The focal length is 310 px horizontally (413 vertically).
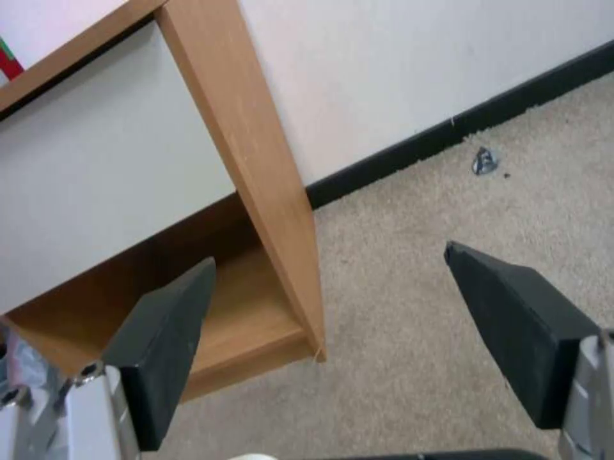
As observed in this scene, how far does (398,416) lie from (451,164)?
1.430 ft

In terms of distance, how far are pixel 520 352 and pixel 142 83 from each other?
0.33 m

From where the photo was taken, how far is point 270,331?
1.648ft

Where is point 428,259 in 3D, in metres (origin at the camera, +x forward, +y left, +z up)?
(0.562, -0.218, -0.037)

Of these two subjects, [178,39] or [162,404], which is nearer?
[162,404]

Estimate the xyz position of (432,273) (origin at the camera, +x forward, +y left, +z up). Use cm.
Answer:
(53.9, -21.7, -5.5)

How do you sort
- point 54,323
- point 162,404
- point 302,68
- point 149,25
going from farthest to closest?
point 302,68 → point 54,323 → point 149,25 → point 162,404

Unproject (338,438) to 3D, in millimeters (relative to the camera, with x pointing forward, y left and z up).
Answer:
(442, -44, -222)

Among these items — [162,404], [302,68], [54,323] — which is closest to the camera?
[162,404]

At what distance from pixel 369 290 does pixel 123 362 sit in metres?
0.52

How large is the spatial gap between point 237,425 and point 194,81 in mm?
402

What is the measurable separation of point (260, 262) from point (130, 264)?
300 millimetres

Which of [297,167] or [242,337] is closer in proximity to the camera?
[242,337]

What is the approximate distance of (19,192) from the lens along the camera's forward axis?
0.34 meters

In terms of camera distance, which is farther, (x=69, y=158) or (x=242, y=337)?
(x=242, y=337)

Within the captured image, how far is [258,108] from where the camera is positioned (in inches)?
19.82

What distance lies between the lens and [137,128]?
31.8 centimetres

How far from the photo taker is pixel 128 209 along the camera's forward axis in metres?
0.36

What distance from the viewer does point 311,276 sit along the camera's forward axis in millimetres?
570

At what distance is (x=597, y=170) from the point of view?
0.53 meters

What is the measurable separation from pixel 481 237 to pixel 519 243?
57mm

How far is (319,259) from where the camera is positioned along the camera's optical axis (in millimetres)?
670

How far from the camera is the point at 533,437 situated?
1.157 feet
